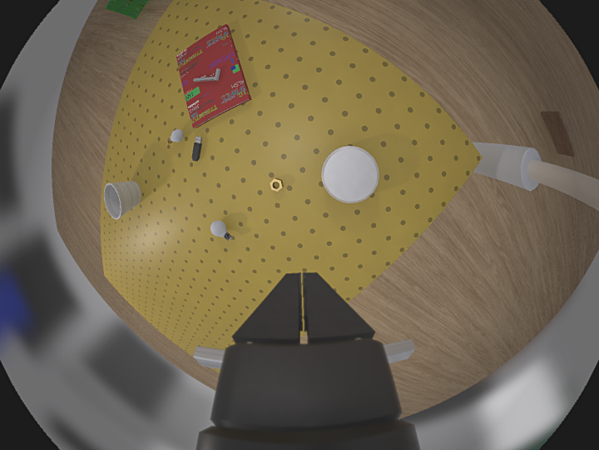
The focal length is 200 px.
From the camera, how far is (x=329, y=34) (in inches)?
8.94

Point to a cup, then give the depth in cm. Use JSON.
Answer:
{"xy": [126, 196], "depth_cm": 34.9}

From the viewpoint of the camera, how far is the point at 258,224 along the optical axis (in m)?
0.37

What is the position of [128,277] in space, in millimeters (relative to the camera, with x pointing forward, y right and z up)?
(560, -641, -195)

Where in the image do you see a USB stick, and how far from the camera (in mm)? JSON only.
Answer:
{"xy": [196, 148], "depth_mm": 329}

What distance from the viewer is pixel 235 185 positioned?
1.159 ft

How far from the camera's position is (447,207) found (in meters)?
1.07

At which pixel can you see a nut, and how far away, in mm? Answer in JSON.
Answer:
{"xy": [273, 184], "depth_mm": 336}

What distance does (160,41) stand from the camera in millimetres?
252

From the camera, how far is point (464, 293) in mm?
1256

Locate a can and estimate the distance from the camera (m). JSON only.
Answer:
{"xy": [350, 174], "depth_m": 0.279}

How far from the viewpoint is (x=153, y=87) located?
299 millimetres

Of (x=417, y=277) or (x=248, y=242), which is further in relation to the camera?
(x=417, y=277)

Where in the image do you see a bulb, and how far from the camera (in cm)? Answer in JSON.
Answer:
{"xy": [220, 230], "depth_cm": 36.4}

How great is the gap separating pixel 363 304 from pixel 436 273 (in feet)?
2.00

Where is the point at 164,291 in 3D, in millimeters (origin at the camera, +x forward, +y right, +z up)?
(525, -428, -209)

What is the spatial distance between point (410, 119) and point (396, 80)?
0.224 feet

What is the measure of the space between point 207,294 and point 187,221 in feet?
0.68

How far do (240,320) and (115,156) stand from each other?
582 millimetres

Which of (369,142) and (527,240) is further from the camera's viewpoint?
(527,240)

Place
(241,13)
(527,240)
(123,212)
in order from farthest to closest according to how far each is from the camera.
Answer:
(527,240) → (123,212) → (241,13)

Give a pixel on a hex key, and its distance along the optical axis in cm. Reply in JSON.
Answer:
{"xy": [209, 77], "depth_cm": 26.8}

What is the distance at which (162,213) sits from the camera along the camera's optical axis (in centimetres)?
41.1
